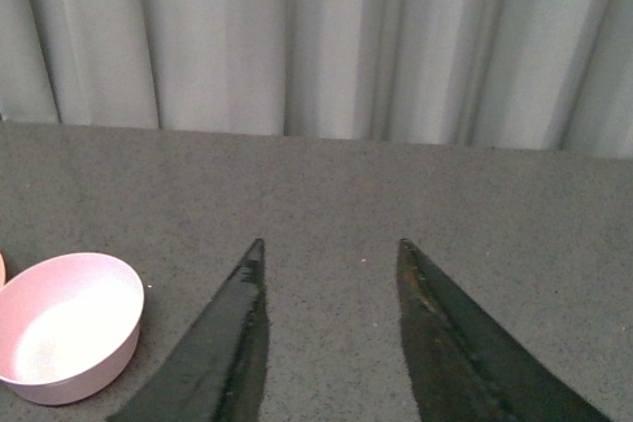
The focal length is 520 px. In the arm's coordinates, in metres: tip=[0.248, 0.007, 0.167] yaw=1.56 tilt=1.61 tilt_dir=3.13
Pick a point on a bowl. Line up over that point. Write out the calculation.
Bowl: pixel (62, 327)
Spot straight below the gripper: below the image
Offset right in the image ~ -0.194 m
Offset up in the image ~ 0.226 m
Image right, in the arm's axes = (cos(yaw), sin(yaw)) = (cos(1.56), sin(1.56)) = (0.011, 1.000)
Image up, in the arm's axes = (-sin(yaw), cos(yaw)) = (-1.000, 0.011)
Move = offset right * image right + offset up * image up = -0.194 * (0.011, 1.000) + 0.226 * (-1.000, 0.011) = (-0.228, -0.192) m
New position = tip + move = (0.248, 0.007) + (-0.228, -0.192) = (0.020, -0.185) m
Distance to move = sqrt((-0.228)**2 + (-0.192)**2) = 0.298 m
Lined up before moving (within 0.02 m)? 0.298 >= 0.02, so no
